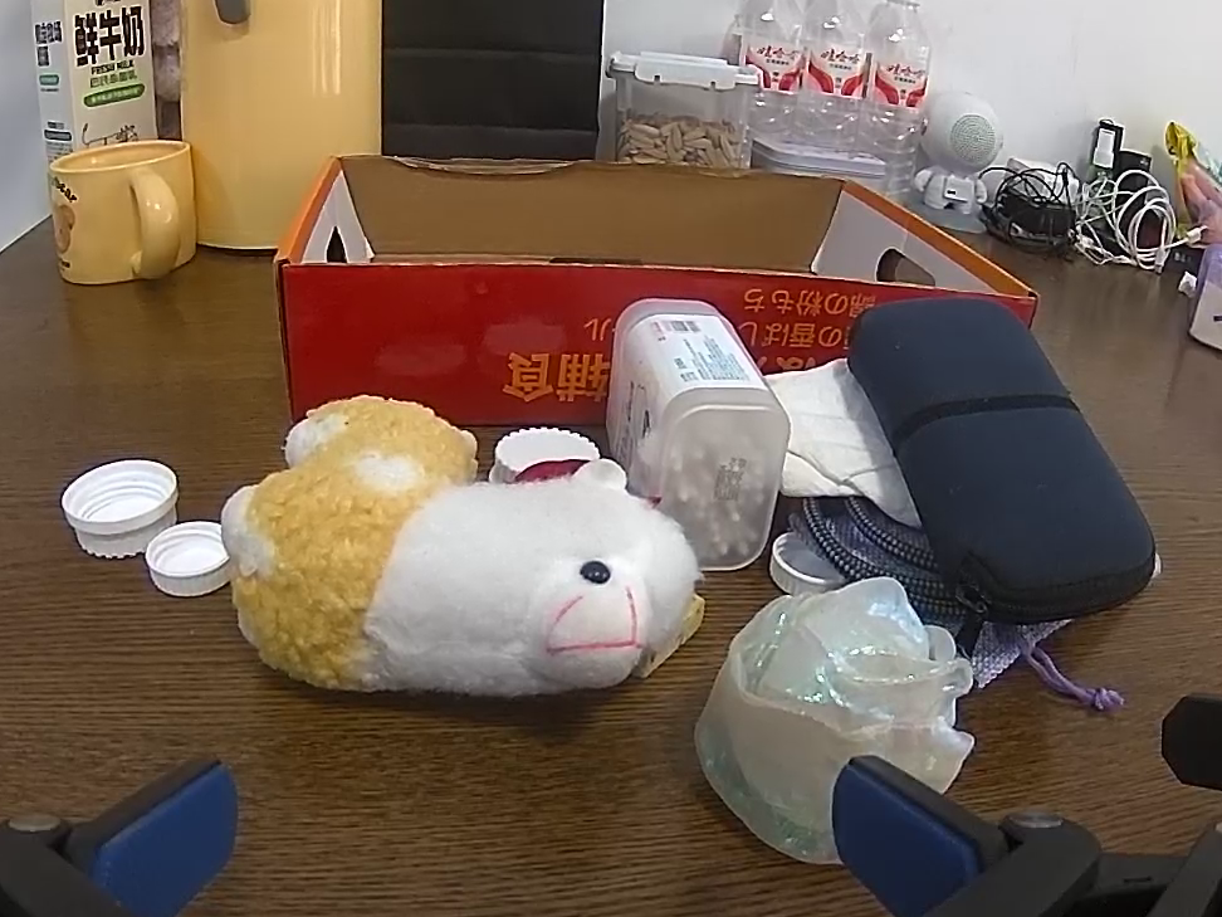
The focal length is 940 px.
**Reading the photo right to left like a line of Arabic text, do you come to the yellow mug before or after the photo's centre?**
after

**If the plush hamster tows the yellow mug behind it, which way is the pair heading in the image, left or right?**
right

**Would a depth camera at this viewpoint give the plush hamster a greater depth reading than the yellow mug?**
no

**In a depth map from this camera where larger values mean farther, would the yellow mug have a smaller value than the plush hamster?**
no

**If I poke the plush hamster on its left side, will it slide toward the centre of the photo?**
yes

